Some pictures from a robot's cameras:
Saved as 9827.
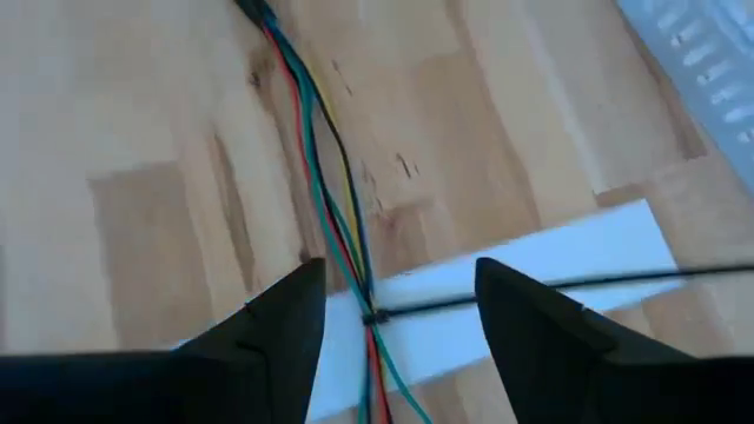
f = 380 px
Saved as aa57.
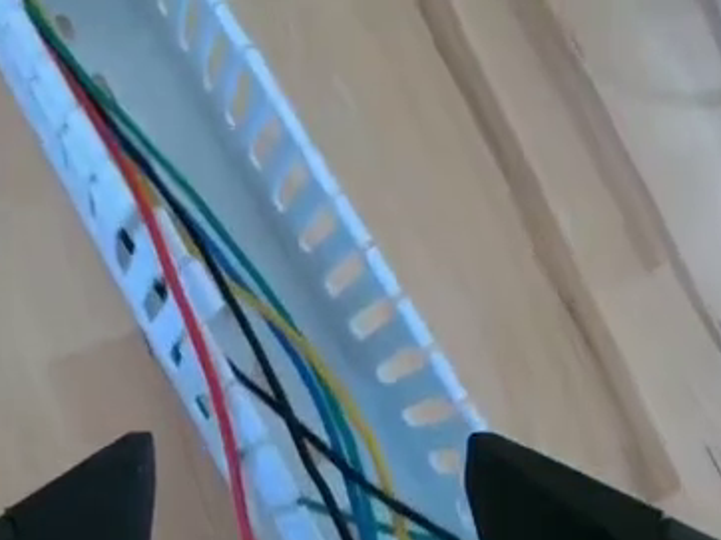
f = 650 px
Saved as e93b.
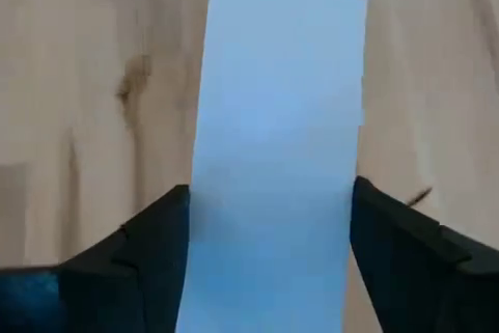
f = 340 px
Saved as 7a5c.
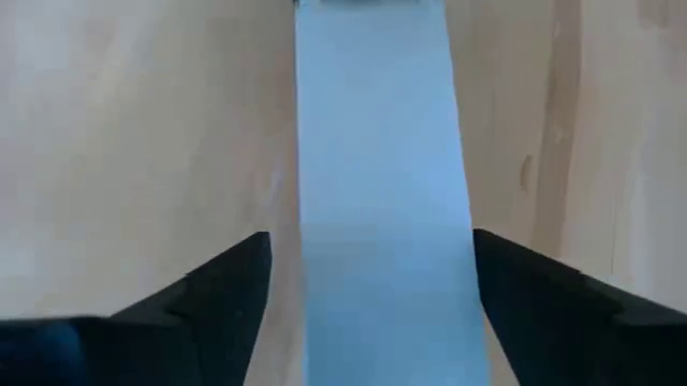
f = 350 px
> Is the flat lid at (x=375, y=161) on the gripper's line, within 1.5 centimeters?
no
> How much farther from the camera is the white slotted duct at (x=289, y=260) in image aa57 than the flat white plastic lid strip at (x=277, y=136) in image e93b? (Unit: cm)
8.7 centimeters
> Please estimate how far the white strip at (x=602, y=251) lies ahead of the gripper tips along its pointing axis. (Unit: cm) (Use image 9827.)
approximately 8.9 centimeters
